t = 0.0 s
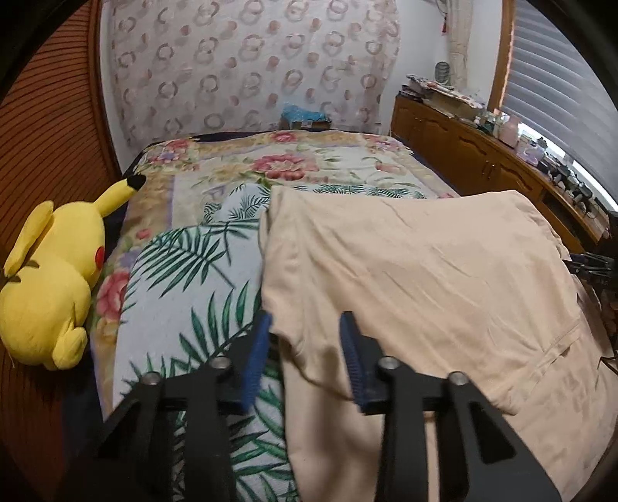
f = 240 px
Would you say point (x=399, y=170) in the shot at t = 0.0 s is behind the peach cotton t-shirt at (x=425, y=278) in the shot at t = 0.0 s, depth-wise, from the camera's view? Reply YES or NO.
YES

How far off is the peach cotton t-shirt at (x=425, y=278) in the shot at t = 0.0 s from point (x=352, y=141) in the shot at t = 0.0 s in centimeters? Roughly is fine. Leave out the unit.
116

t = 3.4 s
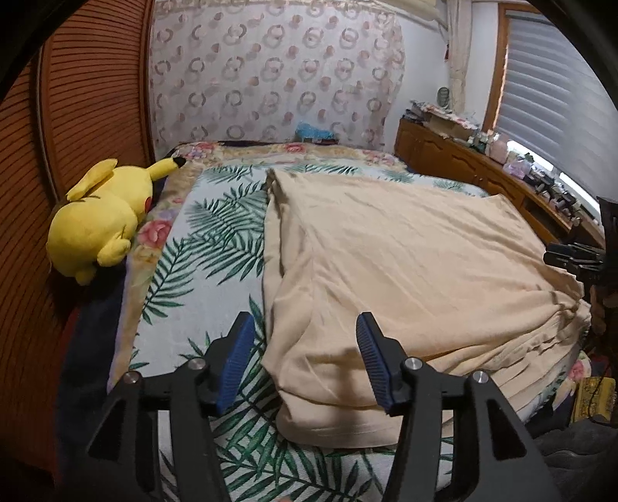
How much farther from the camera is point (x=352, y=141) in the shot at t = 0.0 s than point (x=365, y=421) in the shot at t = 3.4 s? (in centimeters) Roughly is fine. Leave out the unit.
104

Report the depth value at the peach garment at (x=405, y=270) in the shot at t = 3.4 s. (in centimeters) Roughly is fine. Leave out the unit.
23

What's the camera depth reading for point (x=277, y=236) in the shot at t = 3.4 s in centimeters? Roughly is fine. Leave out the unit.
24

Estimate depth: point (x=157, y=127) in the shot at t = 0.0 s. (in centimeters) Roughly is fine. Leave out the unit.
136

